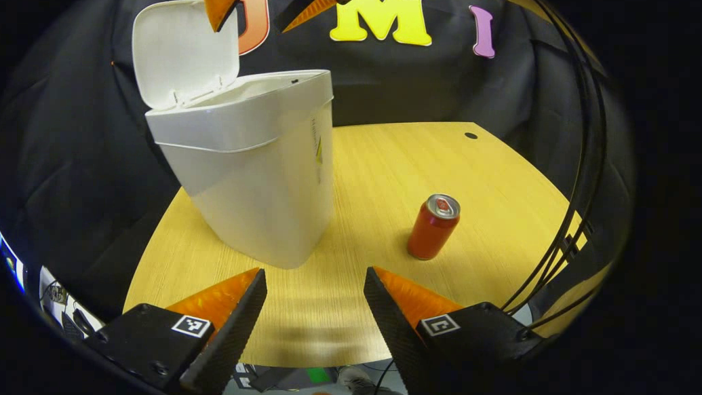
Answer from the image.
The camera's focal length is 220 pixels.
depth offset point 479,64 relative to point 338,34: 12.1cm
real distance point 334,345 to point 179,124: 34.6cm
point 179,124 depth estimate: 14.3cm
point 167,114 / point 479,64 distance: 94.9cm
